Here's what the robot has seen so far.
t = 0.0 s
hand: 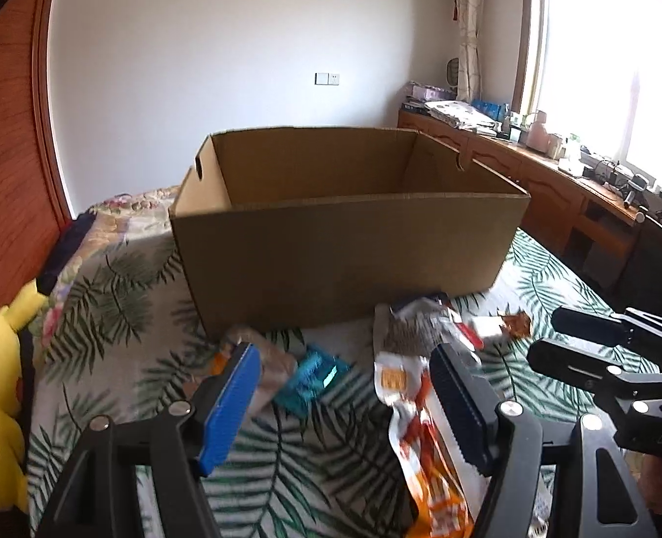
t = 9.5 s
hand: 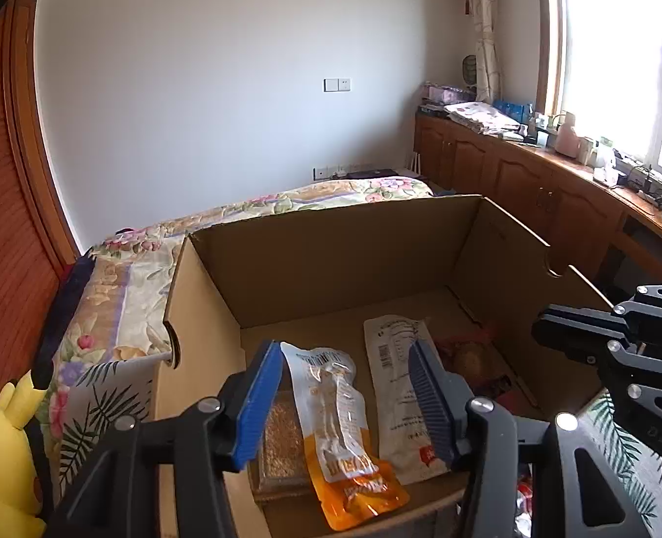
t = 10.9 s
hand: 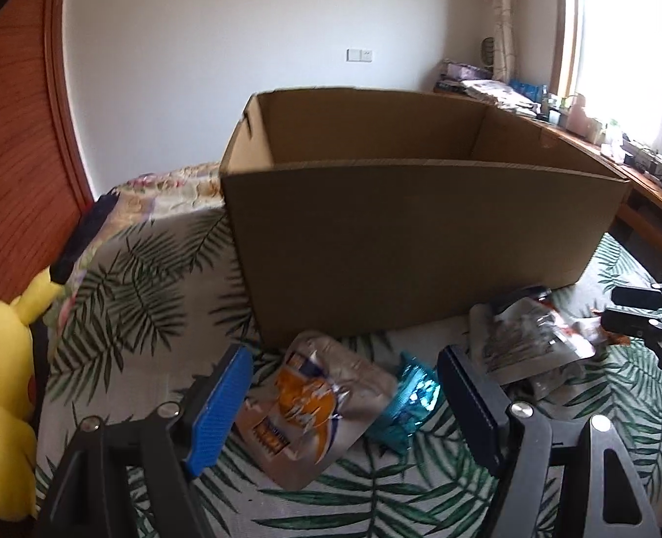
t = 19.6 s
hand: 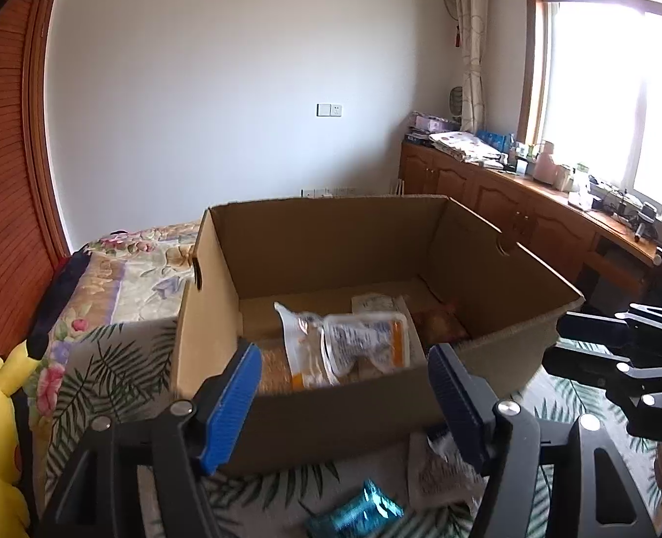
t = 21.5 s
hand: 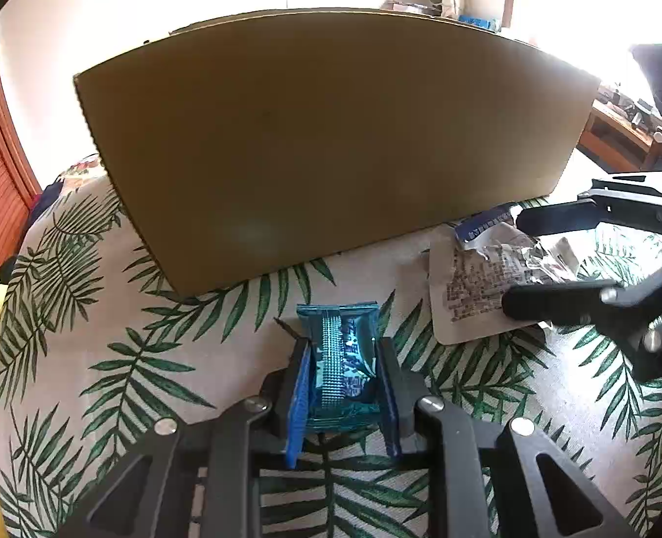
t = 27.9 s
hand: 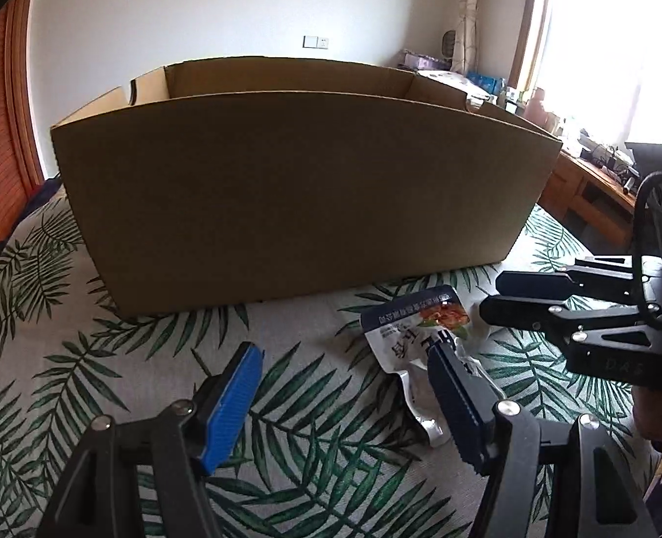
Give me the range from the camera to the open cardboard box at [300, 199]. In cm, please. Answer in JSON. {"answer_cm": 13.3}
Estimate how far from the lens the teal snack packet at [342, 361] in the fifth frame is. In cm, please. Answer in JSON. {"answer_cm": 10.8}
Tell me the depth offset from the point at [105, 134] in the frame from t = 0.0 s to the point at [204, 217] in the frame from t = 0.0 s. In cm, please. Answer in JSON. {"answer_cm": -120.2}
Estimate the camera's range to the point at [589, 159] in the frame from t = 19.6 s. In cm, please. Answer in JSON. {"answer_cm": 114.5}
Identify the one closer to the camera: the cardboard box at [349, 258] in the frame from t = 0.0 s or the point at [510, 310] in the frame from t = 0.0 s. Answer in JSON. {"answer": "cardboard box at [349, 258] in the frame from t = 0.0 s"}
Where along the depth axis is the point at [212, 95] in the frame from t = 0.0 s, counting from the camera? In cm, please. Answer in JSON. {"answer_cm": 153.9}
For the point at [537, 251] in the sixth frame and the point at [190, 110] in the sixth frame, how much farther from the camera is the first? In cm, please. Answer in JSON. {"answer_cm": 17.0}
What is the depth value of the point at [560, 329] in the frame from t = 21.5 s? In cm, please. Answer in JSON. {"answer_cm": 12.9}
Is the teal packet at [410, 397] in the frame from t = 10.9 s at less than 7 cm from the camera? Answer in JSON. {"answer": false}
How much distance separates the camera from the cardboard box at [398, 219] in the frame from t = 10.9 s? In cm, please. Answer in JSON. {"answer_cm": 13.2}
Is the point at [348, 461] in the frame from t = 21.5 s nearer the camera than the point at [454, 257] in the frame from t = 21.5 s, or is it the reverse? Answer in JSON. {"answer": "point at [348, 461] in the frame from t = 21.5 s"}
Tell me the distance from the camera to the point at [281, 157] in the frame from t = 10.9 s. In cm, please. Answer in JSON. {"answer_cm": 32.4}
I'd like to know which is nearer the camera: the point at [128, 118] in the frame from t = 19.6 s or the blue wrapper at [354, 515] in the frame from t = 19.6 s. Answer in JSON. {"answer": "blue wrapper at [354, 515] in the frame from t = 19.6 s"}
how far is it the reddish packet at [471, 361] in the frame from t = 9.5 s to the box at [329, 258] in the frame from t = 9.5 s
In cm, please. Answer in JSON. {"answer_cm": 16.4}
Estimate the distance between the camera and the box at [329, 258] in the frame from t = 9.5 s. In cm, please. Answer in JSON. {"answer_cm": 28.6}
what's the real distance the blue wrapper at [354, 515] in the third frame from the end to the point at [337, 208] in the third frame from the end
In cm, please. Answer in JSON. {"answer_cm": 29.6}
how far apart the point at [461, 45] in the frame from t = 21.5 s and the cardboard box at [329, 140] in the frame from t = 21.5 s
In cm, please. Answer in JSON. {"answer_cm": 6.7}
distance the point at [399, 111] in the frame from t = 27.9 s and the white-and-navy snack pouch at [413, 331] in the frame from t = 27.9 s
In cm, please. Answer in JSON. {"answer_cm": 11.2}
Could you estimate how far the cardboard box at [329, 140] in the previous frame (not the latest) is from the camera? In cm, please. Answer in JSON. {"answer_cm": 10.6}
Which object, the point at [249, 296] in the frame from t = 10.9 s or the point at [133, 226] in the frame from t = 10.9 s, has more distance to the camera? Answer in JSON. {"answer": "point at [133, 226] in the frame from t = 10.9 s"}
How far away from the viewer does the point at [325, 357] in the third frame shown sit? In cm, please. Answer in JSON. {"answer_cm": 16.3}
